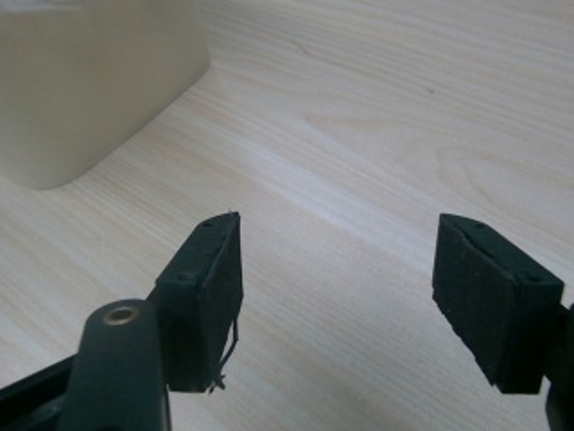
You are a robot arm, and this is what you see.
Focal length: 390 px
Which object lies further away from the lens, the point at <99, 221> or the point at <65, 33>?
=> point at <99, 221>
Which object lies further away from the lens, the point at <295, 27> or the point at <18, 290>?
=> point at <295, 27>
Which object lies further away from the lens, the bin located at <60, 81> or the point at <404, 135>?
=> point at <404, 135>
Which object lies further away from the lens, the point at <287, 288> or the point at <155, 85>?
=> point at <155, 85>
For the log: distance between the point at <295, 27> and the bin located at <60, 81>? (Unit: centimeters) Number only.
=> 15.8
